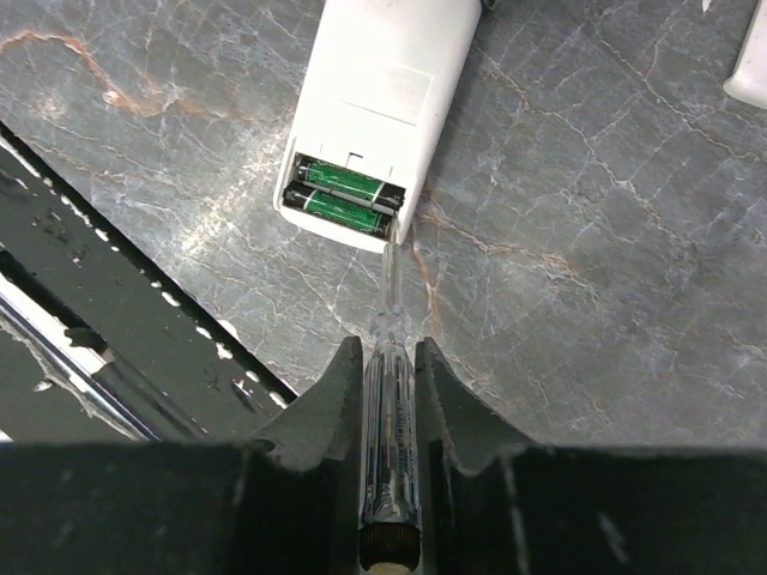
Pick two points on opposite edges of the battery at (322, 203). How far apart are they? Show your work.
Real size: about 4.3 cm
Endpoints: (284, 190), (388, 227)
Size in the image = sqrt((388 - 284)^2 + (227 - 190)^2) = 110 px
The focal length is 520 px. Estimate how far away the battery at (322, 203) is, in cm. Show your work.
Distance from the camera = focal length * real size / size in the image = 520 * 4.3 / 110 = 20.3 cm
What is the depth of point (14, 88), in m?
0.220
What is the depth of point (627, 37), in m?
0.190
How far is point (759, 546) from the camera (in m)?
0.030
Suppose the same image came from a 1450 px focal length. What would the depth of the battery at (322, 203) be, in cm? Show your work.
Distance from the camera = focal length * real size / size in the image = 1450 * 4.3 / 110 = 56.7 cm
